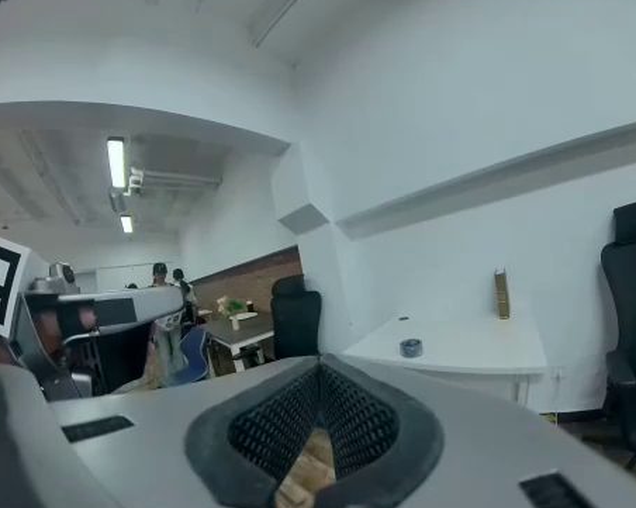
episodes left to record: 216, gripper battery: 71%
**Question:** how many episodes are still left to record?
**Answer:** There are 216 episodes left to record.

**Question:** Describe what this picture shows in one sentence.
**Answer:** A wrist or gripper camera view of a white-walled office, with dark textured gripper fingers in front, a white table on the right, black office chairs, and people near a table in the background.

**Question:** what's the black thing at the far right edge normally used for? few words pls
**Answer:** sitting at a desk

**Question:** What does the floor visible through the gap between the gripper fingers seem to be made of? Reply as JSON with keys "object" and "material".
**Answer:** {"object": "floor", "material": "wood or wood-look planks"}

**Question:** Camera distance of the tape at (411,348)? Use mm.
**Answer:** About 724 mm.

